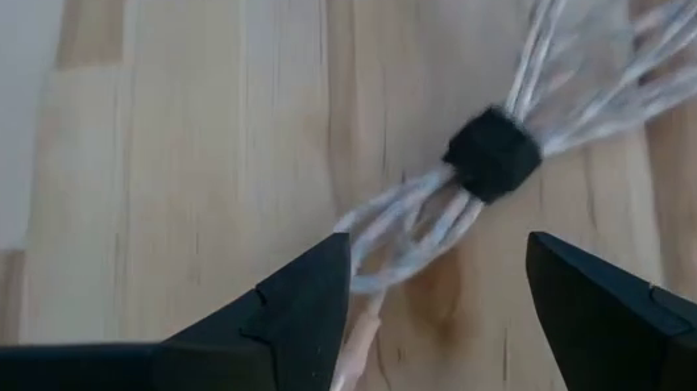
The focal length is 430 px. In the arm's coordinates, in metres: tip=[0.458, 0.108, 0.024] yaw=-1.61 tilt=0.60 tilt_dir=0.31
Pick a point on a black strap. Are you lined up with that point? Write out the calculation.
Black strap: at (492, 152)
Going straight down, the gripper lands at: (452, 248)
Gap right in the image: about 0.012 m
Gap up in the image: about 0.026 m
Image right, in the arm's axes = (cos(yaw), sin(yaw)) = (cos(-1.61), sin(-1.61)) = (-0.039, -0.999)
Image up, in the arm's axes = (-sin(yaw), cos(yaw)) = (0.999, -0.039)
Move = gap right * image right + gap up * image up = 0.012 * (-0.039, -0.999) + 0.026 * (0.999, -0.039) = (0.026, -0.013) m
Goal = tip + move = (0.458, 0.108) + (0.026, -0.013) = (0.484, 0.095) m
Distance to move = sqrt(0.026^2 + (-0.013)^2) = 0.029 m
Lined up (within 0.02 m)? 0.029 >= 0.02, so no
